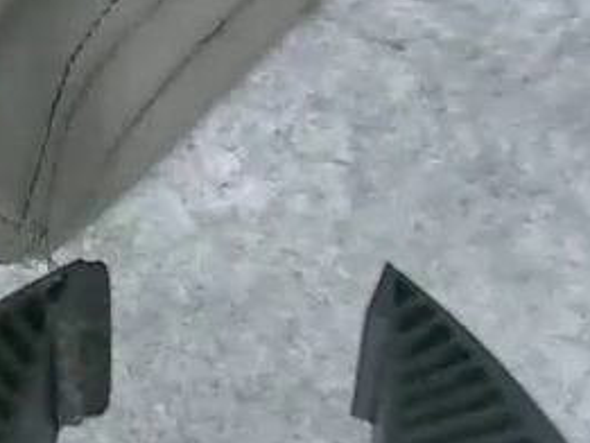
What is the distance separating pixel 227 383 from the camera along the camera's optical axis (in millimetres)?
232

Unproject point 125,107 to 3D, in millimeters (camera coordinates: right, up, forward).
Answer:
(-33, 22, 196)

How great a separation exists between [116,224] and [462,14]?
80 mm

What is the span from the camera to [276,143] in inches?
8.04

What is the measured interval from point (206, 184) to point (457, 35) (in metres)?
0.057

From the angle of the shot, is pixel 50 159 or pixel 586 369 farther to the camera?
pixel 586 369

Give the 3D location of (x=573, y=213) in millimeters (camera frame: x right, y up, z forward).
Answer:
(58, 2, 222)

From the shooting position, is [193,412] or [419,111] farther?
[193,412]

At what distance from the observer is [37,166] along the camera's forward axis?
7.79 inches

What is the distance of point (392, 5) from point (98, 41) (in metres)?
0.056

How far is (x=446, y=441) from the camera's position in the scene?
0.101m

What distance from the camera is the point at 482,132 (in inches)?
8.26

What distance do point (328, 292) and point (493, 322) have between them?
38 mm

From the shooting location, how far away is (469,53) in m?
0.201

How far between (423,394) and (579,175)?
12.1cm

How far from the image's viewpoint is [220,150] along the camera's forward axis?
203mm

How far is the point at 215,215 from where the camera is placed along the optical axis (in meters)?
0.210

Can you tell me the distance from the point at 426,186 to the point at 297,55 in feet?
0.132

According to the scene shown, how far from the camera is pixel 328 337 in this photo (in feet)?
0.750

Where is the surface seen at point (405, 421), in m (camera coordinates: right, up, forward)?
(0.011, -0.020, 0.105)
